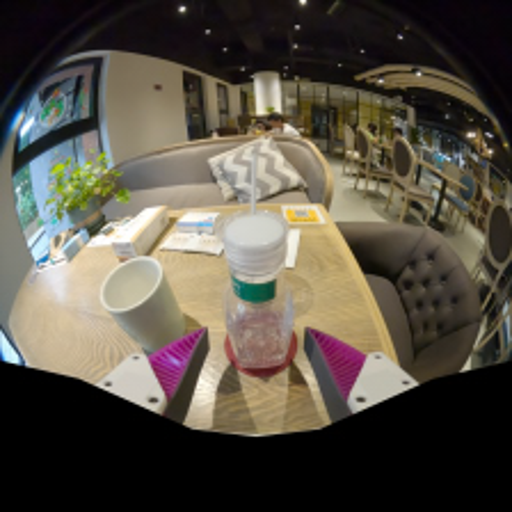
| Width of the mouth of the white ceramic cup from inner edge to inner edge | 8 cm |
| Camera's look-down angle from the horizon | 39° |
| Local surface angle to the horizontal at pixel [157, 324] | 89° |
